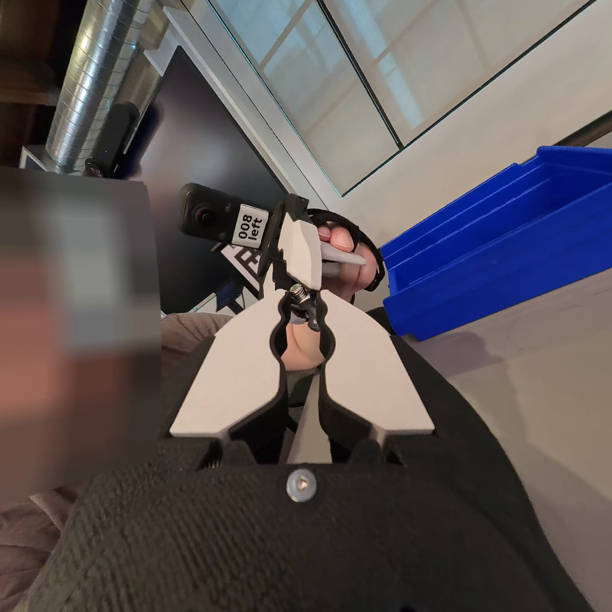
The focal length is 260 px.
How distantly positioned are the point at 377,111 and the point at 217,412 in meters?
3.002

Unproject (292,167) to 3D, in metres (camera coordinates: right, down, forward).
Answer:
(-0.141, -1.406, 2.607)

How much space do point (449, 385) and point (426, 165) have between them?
9.587ft

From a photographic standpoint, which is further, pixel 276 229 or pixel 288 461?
pixel 288 461

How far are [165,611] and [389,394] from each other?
2.37 inches

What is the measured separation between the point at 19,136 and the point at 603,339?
471.7 centimetres

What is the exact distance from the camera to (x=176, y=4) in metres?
2.136

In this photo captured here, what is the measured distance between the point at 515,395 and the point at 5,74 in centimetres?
394.1

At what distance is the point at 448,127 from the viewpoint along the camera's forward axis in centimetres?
223.9

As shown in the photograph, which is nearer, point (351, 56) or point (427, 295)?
point (427, 295)

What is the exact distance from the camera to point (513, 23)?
1878 millimetres

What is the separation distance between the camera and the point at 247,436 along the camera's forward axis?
0.067 metres

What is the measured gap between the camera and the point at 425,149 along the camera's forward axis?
7.742 ft

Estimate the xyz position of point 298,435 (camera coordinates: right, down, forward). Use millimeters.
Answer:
(-12, 213, 422)

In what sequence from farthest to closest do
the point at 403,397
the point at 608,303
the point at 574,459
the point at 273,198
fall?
the point at 273,198, the point at 608,303, the point at 574,459, the point at 403,397

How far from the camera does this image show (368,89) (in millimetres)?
2268

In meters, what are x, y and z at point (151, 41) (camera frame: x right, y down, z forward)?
(-1.354, -2.321, 2.251)

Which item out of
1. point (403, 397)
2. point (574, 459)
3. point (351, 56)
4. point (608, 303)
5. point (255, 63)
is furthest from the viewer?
point (255, 63)

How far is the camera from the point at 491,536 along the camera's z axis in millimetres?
43

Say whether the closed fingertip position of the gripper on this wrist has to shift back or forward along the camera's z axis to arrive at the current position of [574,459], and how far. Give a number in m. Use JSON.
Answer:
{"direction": "forward", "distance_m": 0.051}

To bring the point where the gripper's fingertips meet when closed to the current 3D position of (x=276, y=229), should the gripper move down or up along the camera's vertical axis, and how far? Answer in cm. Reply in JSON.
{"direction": "up", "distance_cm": 5.9}

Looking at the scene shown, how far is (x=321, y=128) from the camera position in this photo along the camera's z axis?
2.550 m

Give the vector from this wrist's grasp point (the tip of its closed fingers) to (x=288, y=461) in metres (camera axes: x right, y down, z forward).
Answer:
(-0.025, 0.246, 0.250)

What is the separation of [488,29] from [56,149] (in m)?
3.887

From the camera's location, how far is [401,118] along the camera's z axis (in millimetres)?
2341

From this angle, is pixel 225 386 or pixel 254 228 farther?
pixel 254 228

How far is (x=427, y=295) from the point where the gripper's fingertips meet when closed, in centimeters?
26.5
